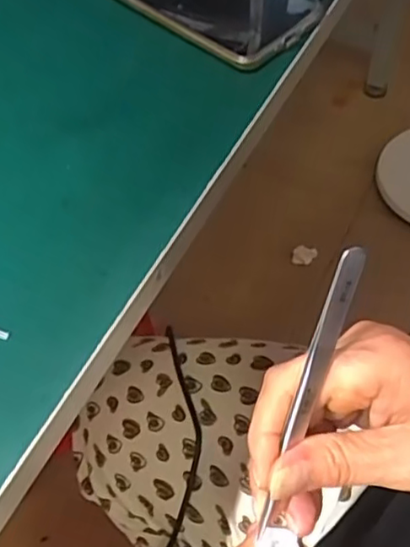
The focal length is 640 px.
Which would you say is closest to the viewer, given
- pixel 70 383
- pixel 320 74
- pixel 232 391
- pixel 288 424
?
pixel 288 424

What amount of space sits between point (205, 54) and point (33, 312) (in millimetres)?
195

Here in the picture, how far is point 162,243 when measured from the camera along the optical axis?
1.050 feet

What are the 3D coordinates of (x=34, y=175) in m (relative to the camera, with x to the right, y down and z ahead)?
(-0.091, -0.052, 0.352)

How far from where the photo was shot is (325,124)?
4.509ft

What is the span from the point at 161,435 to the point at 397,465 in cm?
31.1

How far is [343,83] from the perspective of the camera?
1.28 m

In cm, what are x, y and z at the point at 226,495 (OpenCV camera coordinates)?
(1.6, 17.0, 47.7)

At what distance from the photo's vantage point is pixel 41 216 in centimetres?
33.6

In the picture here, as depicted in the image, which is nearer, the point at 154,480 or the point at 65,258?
the point at 65,258

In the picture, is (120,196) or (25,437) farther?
(120,196)

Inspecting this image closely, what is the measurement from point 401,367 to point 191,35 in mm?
253

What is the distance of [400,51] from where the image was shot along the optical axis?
1119 millimetres

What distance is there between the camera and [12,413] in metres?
0.27

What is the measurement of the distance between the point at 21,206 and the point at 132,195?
0.189 ft

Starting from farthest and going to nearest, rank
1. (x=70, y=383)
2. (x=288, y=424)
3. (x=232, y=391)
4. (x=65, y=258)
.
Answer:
(x=232, y=391)
(x=65, y=258)
(x=70, y=383)
(x=288, y=424)

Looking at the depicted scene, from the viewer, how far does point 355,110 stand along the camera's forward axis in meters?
1.32

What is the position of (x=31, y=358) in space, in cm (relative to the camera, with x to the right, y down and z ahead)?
(-7.6, 3.8, 28.3)

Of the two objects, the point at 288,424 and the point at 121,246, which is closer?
the point at 288,424

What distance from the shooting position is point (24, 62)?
1.331ft

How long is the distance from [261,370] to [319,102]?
0.91 meters

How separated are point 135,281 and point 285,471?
0.12m

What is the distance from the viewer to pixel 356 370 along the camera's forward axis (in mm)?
242
